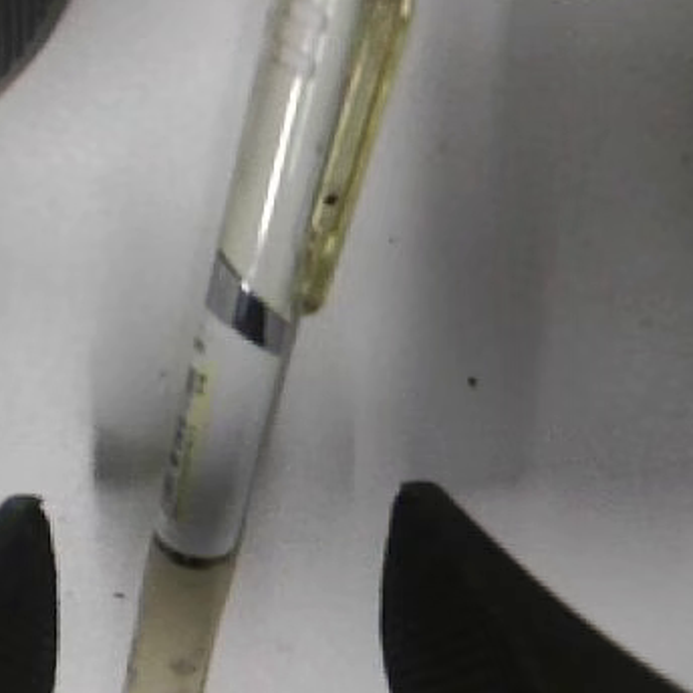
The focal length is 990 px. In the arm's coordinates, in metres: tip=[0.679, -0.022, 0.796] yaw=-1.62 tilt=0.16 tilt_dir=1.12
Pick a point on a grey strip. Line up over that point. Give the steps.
Grey strip: pixel (232, 301)
Spot straight below the gripper: (233, 507)
Error right in the image: about 0.000 m
Error up in the image: about 0.029 m
Image right, in the arm's axes = (cos(yaw), sin(yaw)) = (cos(-1.62), sin(-1.62)) = (-0.049, -0.999)
Image up, in the arm's axes = (-sin(yaw), cos(yaw)) = (0.999, -0.049)
Move = error right * image right + error up * image up = 0.000 * (-0.049, -0.999) + 0.029 * (0.999, -0.049) = (0.029, -0.001) m
Goal = tip + move = (0.679, -0.022) + (0.029, -0.001) = (0.708, -0.023) m
Length of the move = sqrt(0.029^2 + (-0.001)^2) = 0.029 m
Lined up before the move (within 0.02 m)? 0.029 >= 0.02, so no
